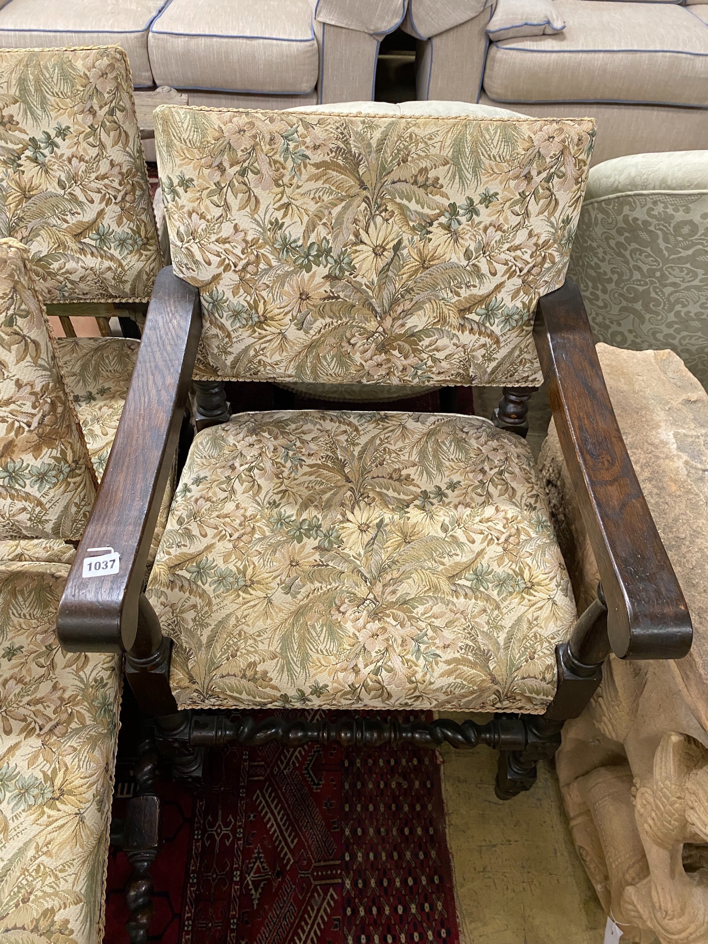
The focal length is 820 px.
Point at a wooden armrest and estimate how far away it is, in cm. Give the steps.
Position in the image: (607, 489)
Opposite edges: (551, 293), (661, 656)
Size in pixels = sqrt((661 - 551)^2 + (656 - 293)^2) = 379 px
Physical size: about 40.4 cm
Depth = focal length * physical size / size in pixels = 820 * 40.4 / 379 = 87.4 cm
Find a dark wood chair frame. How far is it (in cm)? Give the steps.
Position in the image: (592, 470)
Opposite edges: (82, 541), (667, 560)
Size in pixels = sqrt((667 - 82)^2 + (560 - 541)^2) = 585 px
Physical size: about 66.0 cm
Depth = focal length * physical size / size in pixels = 820 * 66.0 / 585 = 92.5 cm
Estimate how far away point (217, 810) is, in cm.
120.9
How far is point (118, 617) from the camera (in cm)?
76.8
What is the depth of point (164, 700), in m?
0.96
